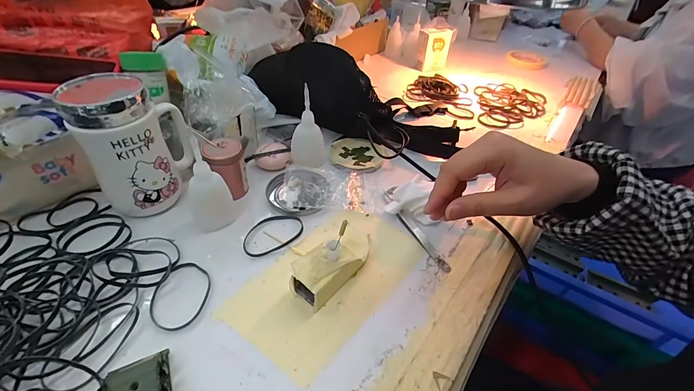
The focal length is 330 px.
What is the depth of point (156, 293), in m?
0.30
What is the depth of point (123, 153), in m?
0.32
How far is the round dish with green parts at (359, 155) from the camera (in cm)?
48.1
